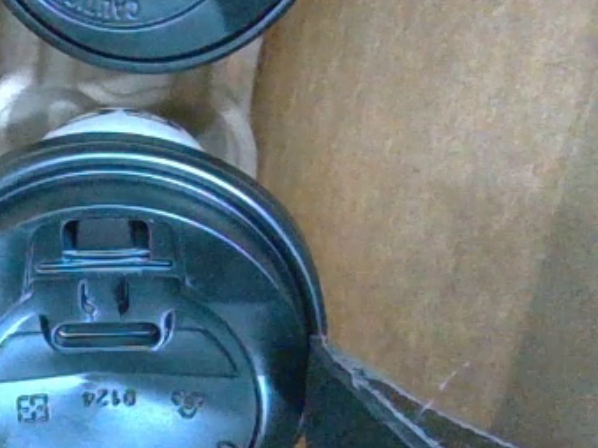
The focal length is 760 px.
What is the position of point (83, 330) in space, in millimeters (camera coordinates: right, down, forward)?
(-37, 18, 127)

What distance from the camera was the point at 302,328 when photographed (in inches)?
5.42

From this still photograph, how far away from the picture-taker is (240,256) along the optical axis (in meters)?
0.133

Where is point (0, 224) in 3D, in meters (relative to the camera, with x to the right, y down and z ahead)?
(-0.051, 0.000, 0.124)

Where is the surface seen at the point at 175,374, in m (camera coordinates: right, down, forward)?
(-0.021, 0.026, 0.131)

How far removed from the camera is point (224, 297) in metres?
0.133

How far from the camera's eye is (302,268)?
144 mm

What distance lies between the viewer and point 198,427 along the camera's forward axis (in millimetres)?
130

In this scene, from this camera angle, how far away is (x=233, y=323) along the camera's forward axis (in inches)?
5.27

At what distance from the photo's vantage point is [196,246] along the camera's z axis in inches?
5.18

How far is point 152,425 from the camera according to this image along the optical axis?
0.424 feet

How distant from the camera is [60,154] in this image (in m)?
0.134
